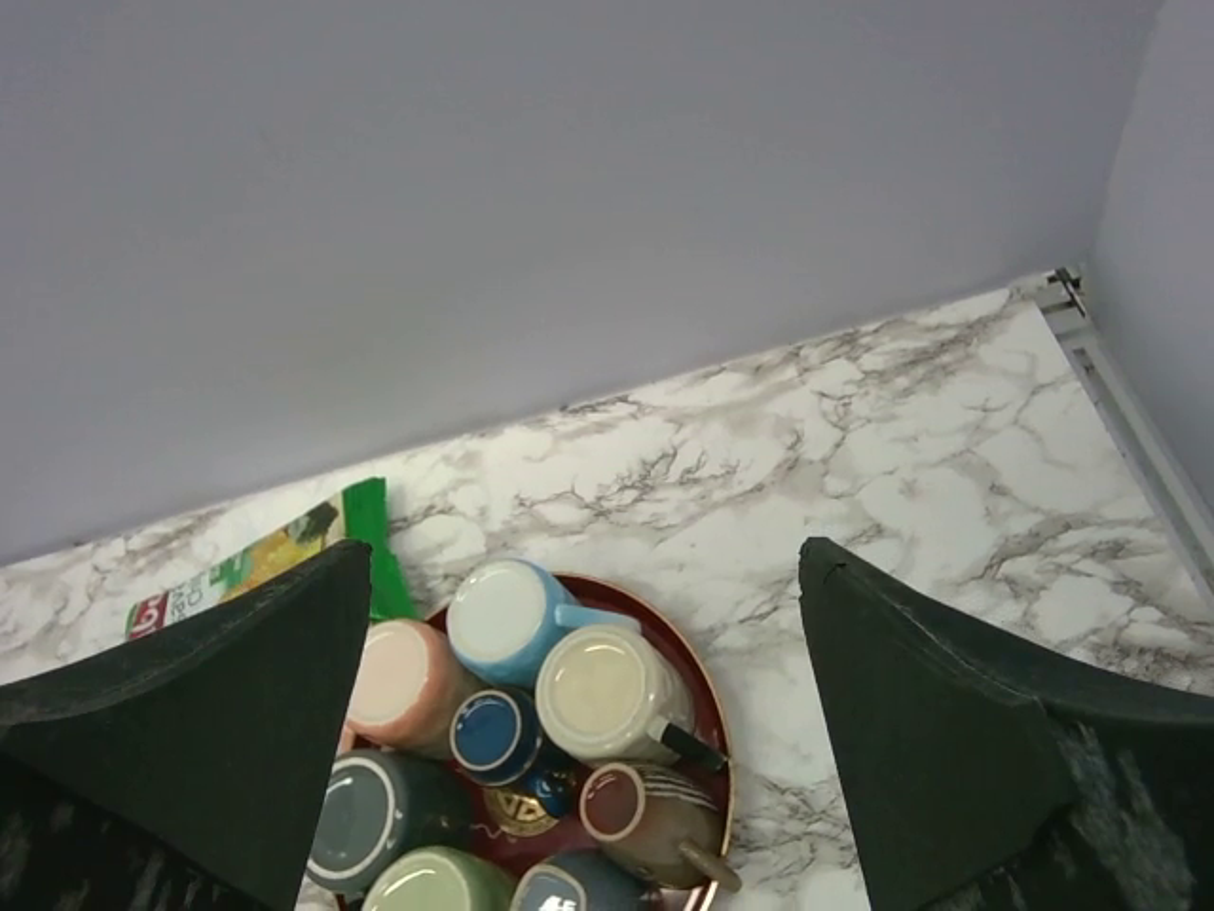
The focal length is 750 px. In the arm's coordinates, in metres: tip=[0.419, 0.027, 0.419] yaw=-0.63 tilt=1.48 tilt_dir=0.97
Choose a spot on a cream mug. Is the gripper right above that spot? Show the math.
Cream mug: at (613, 701)
Spot straight below the gripper: (802, 833)
Offset right in the image: about -0.094 m
Offset up in the image: about 0.068 m
Image right, in the arm's axes = (cos(yaw), sin(yaw)) = (cos(-0.63), sin(-0.63)) = (0.808, -0.589)
Image up, in the arm's axes = (-sin(yaw), cos(yaw)) = (0.589, 0.808)
Move = offset right * image right + offset up * image up = -0.094 * (0.808, -0.589) + 0.068 * (0.589, 0.808) = (-0.036, 0.110) m
Goal = tip + move = (0.419, 0.027) + (-0.036, 0.110) = (0.383, 0.137) m
Length of the move = sqrt((-0.036)^2 + 0.110^2) = 0.116 m
Lined up (within 0.02 m)? 0.116 >= 0.02, so no
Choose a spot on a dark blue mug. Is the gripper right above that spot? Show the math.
Dark blue mug: at (503, 748)
Spot straight below the gripper: (802, 833)
Offset right in the image: about -0.167 m
Offset up in the image: about 0.046 m
Image right, in the arm's axes = (cos(yaw), sin(yaw)) = (cos(-0.63), sin(-0.63)) = (0.808, -0.589)
Image up, in the arm's axes = (-sin(yaw), cos(yaw)) = (0.589, 0.808)
Move = offset right * image right + offset up * image up = -0.167 * (0.808, -0.589) + 0.046 * (0.589, 0.808) = (-0.108, 0.136) m
Goal = tip + move = (0.419, 0.027) + (-0.108, 0.136) = (0.311, 0.163) m
Length of the move = sqrt((-0.108)^2 + 0.136^2) = 0.174 m
Lined up (within 0.02 m)? 0.174 >= 0.02, so no
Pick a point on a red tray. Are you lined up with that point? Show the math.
Red tray: at (516, 834)
Spot straight below the gripper: (802, 833)
Offset right in the image: about -0.193 m
Offset up in the image: about 0.009 m
Image right, in the arm's axes = (cos(yaw), sin(yaw)) = (cos(-0.63), sin(-0.63)) = (0.808, -0.589)
Image up, in the arm's axes = (-sin(yaw), cos(yaw)) = (0.589, 0.808)
Move = offset right * image right + offset up * image up = -0.193 * (0.808, -0.589) + 0.009 * (0.589, 0.808) = (-0.151, 0.121) m
Goal = tip + move = (0.419, 0.027) + (-0.151, 0.121) = (0.268, 0.148) m
Length of the move = sqrt((-0.151)^2 + 0.121^2) = 0.193 m
Lined up (within 0.02 m)? 0.193 >= 0.02, so no
